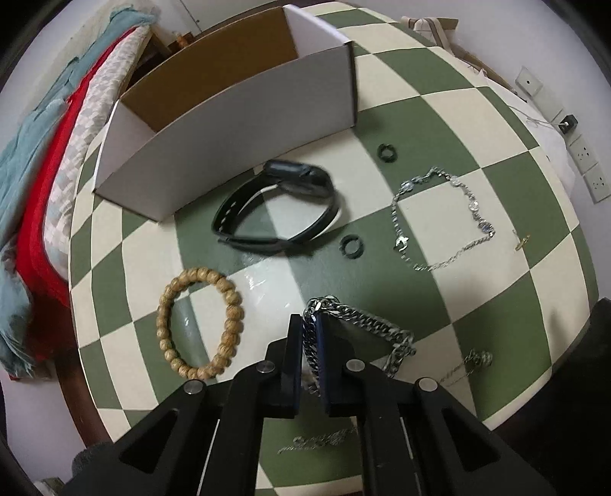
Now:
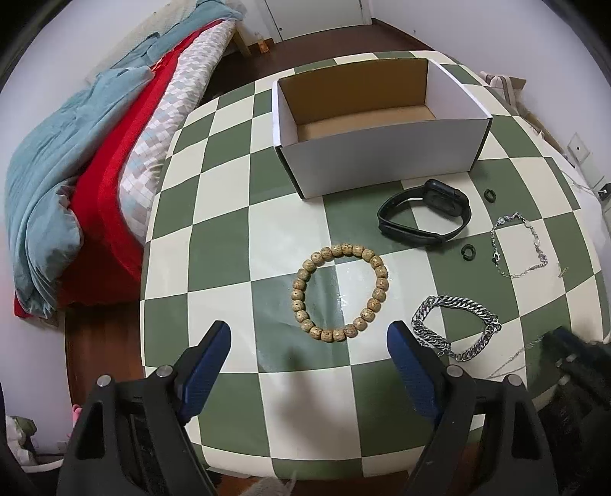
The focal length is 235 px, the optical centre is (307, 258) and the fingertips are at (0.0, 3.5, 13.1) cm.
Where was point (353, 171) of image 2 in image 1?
[193, 173]
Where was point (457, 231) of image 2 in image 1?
[319, 224]
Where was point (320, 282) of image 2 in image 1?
[181, 316]
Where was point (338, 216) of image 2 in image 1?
[190, 234]
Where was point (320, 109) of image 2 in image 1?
[175, 107]
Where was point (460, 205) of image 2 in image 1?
[319, 184]
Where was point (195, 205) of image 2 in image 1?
[91, 248]
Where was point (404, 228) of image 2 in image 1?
[240, 238]
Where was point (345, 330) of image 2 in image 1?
[206, 369]
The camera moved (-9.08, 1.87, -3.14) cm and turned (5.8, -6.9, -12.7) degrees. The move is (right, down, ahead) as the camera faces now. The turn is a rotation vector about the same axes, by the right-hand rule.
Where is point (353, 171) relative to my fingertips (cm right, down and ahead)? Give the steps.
Same point in image 1: (193, 173)
Lens distortion: too large to triangulate
Estimated depth ≈ 18.0 cm
Right of the camera ≈ 3.7 cm
Down from the camera ≈ -7.1 cm
Offset = (right, down, depth) − fingertips = (3.7, -7.1, 18.0) − (0.0, 3.5, 13.1) = (3.7, -10.6, 4.9) cm
Would the fingertips close on that exact spot? no
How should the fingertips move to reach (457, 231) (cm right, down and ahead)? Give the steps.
Same point in image 1: (319, 224)
Lens distortion: too large to triangulate
Estimated depth ≈ 14.6 cm
Right of the camera ≈ 11.0 cm
Down from the camera ≈ -2.0 cm
Offset = (right, down, depth) − fingertips = (11.0, -2.0, 14.6) − (0.0, 3.5, 13.1) = (11.0, -5.5, 1.5) cm
Would the fingertips close on that exact spot? no
